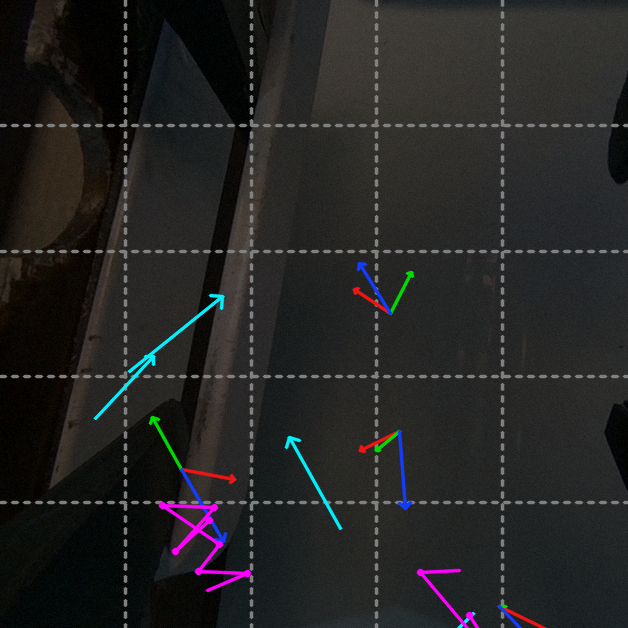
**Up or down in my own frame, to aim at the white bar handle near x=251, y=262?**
Up, in its own frame.

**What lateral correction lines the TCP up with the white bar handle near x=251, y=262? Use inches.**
About 1.0 inches to the left, I think.

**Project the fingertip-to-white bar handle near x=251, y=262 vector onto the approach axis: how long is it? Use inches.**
Looks like 0.4 inches.

